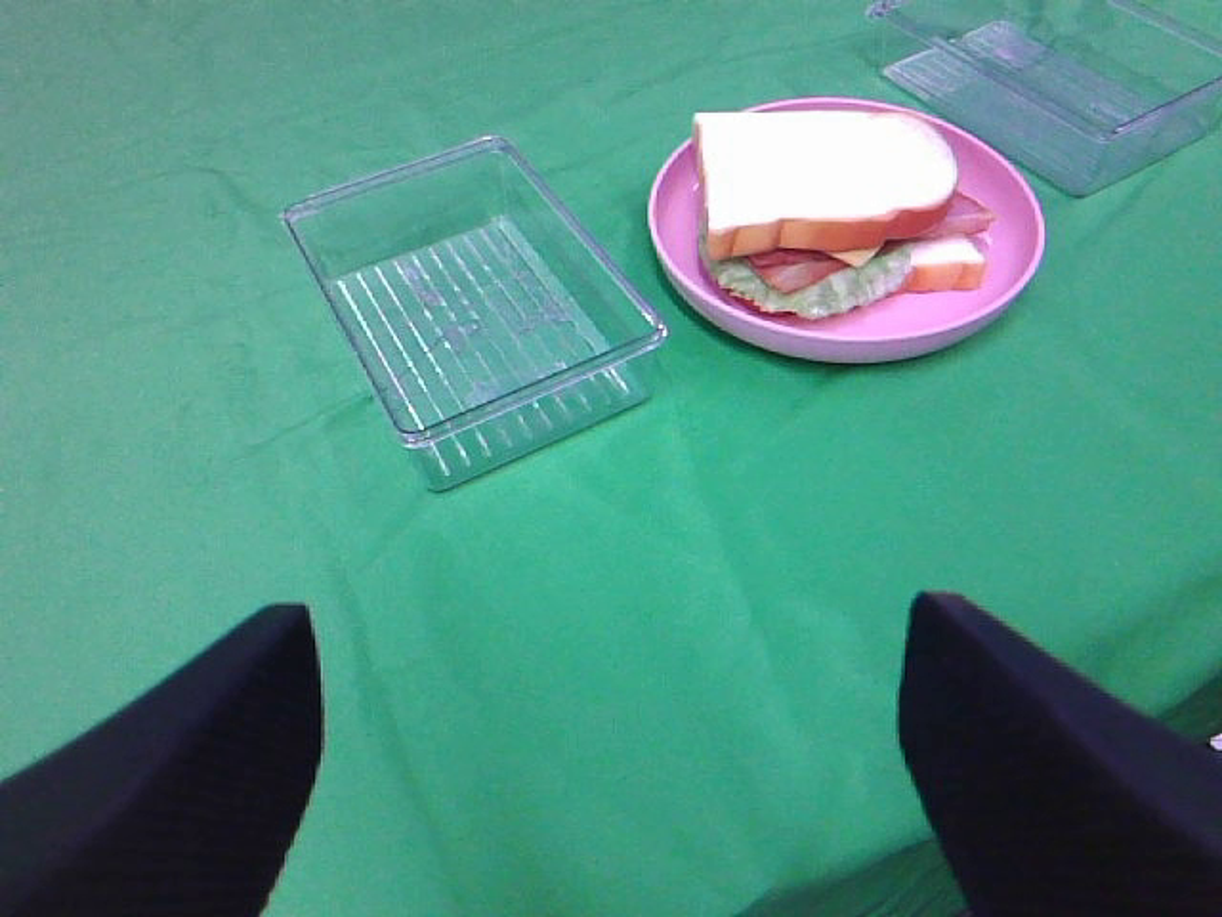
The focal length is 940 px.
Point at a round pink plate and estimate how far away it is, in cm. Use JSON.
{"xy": [902, 325], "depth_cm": 49.1}
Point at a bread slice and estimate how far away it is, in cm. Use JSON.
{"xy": [821, 180], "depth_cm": 49.4}
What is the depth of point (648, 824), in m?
0.340
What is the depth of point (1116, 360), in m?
0.476
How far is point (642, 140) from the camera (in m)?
0.620
